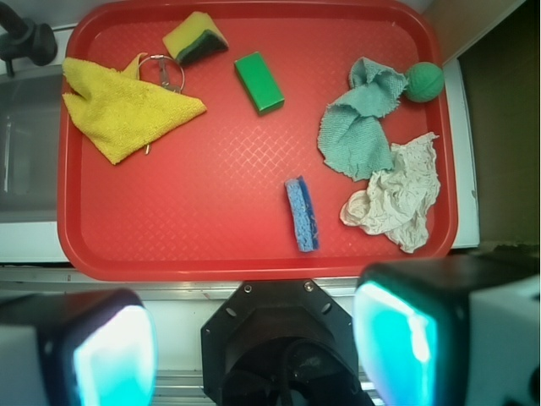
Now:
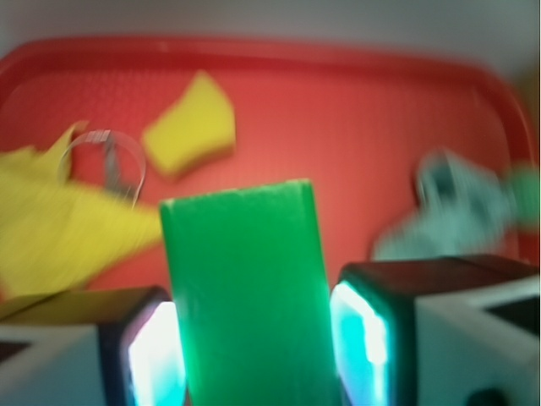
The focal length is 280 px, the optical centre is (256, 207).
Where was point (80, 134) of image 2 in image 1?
[144, 59]
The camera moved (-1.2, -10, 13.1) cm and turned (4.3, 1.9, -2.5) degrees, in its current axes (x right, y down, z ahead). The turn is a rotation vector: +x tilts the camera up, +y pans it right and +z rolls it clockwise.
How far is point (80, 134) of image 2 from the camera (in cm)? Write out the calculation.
Match in image 1: (144, 59)
Lens distortion: too large to triangulate
Depth ≈ 18.5 cm
